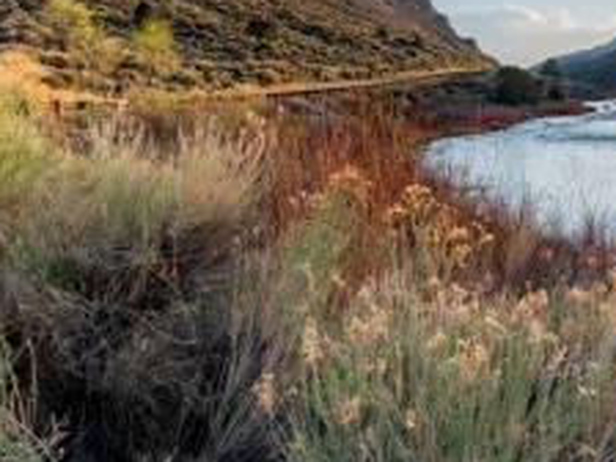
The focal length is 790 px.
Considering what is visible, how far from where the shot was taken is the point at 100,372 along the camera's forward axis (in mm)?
3873

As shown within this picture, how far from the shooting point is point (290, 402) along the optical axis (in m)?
3.15

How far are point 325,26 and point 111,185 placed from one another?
59.9 meters

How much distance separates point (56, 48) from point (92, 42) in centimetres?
204

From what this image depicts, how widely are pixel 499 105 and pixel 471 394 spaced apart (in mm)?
44626

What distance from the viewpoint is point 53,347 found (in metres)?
3.91

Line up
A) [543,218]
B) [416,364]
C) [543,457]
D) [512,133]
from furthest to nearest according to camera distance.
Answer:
[512,133]
[543,218]
[416,364]
[543,457]

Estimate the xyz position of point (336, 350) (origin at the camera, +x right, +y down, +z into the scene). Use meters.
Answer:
(0.11, 0.38, 2.70)

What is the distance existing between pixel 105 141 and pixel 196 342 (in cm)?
205

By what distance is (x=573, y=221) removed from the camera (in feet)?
28.6

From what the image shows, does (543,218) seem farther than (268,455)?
Yes

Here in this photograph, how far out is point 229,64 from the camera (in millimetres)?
37346

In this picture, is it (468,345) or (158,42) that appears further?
(158,42)

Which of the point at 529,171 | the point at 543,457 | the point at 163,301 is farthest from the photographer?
the point at 529,171

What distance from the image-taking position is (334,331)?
135 inches

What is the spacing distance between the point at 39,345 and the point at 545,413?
2.30 metres

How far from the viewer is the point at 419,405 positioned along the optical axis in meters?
2.51

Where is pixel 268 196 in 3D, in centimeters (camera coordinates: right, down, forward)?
(-23, -25, 550)

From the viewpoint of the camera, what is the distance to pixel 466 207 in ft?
22.3

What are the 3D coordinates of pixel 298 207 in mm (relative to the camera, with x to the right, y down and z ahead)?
(-32, -155, 4976)

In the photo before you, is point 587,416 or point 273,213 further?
point 273,213

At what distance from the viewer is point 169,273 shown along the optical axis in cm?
439

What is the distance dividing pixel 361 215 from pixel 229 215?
30.5 inches
